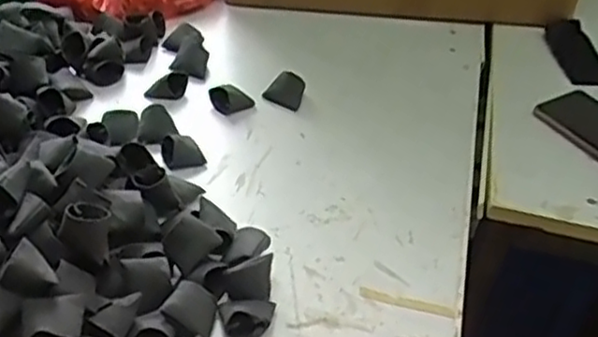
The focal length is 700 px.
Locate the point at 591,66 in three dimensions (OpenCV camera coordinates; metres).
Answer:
(0.371, -0.128, 0.911)

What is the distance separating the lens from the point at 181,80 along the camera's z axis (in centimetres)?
74.9

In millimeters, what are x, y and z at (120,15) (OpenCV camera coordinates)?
(-220, -188, 850)

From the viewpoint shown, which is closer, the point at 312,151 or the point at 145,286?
the point at 145,286

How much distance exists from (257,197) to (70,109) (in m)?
0.23

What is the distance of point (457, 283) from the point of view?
22.97 inches

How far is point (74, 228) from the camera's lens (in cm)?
50.4

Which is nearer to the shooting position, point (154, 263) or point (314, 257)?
point (154, 263)

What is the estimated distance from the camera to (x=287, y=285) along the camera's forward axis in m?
0.57

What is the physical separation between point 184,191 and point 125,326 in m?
0.16

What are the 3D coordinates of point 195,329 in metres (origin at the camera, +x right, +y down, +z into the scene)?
(-0.077, 0.120, 0.513)

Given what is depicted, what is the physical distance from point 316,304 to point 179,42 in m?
0.40

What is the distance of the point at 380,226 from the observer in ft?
2.05

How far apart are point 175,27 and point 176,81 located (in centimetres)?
13.1

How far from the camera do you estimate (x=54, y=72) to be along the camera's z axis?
748mm

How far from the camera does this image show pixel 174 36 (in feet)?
2.74

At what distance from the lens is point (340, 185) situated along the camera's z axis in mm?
668

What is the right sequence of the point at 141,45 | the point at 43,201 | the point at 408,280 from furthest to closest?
the point at 141,45, the point at 408,280, the point at 43,201

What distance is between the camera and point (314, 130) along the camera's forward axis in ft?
2.41

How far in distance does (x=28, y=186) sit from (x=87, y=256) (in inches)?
2.98

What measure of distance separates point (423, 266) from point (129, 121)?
32.5cm

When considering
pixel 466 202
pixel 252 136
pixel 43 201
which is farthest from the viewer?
pixel 252 136
